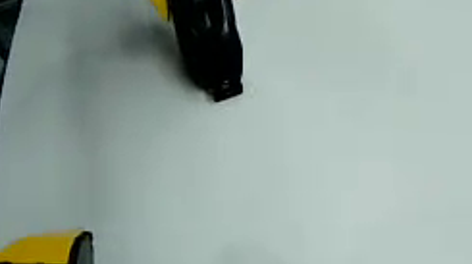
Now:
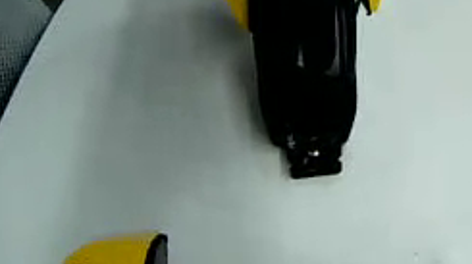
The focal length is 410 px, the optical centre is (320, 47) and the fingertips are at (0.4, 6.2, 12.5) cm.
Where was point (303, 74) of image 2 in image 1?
[209, 34]
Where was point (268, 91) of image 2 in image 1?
[191, 50]
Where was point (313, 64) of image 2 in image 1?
[214, 25]
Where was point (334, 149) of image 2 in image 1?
[236, 79]
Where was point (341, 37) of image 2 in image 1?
[226, 10]
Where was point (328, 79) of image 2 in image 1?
[223, 39]
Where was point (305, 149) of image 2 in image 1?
[220, 82]
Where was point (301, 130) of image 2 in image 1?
[214, 72]
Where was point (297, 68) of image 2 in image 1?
[206, 29]
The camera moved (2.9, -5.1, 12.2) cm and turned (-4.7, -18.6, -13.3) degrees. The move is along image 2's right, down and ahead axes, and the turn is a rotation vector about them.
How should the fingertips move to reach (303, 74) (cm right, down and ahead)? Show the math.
Match in image 1: (209, 34)
Lens distortion: small
Corrected for the turn = (209, 34) rotated by (4.7, 18.6, 13.3) degrees = (353, -8)
Parallax in y = -8 − 74 = -82 px
Pixels from centre = -8 − 47 = -55 px
Depth = (focal length × move down − pixels from centre × move ahead) / parallax = (410 × (-5.1) − (-55) × 12.2) / (-82) = (-2091 − (-671)) / (-82) = -1420 / (-82) = 17.3 cm
Right of the camera = (x − centre x) × depth / focal length = (303 − 320) × 17.3 / 410 = -0.7 cm
Down from the camera = (y − centre y) × depth / focal length = (74 − 47) × 17.3 / 410 = 1.1 cm
From the fingertips = (right, down, depth) − fingertips = (-0.7, 1.1, 17.3) − (0.4, 6.2, 12.5) = (-1.1, -5.1, 4.8) cm
Is that point where the fingertips would close? no
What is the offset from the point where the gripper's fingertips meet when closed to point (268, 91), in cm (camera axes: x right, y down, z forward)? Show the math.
Match in image 1: (191, 50)
Lens distortion: small
Corrected for the turn = (191, 50) rotated by (4.7, 18.6, 13.3) degrees = (333, 3)
Parallax in y = 3 − 91 = -88 px
Pixels from centre = 3 − 47 = -44 px
Depth = (focal length × move down − pixels from centre × move ahead) / parallax = (410 × (-5.1) − (-44) × 12.2) / (-88) = (-2091 − (-536.8)) / (-88) = -1554.2 / (-88) = 17.7 cm
Right of the camera = (x − centre x) × depth / focal length = (268 − 320) × 17.7 / 410 = -2.2 cm
Down from the camera = (y − centre y) × depth / focal length = (91 − 47) × 17.7 / 410 = 1.9 cm
From the fingertips = (right, down, depth) − fingertips = (-2.2, 1.9, 17.7) − (0.4, 6.2, 12.5) = (-2.6, -4.3, 5.2) cm
Is that point where the fingertips would close? no
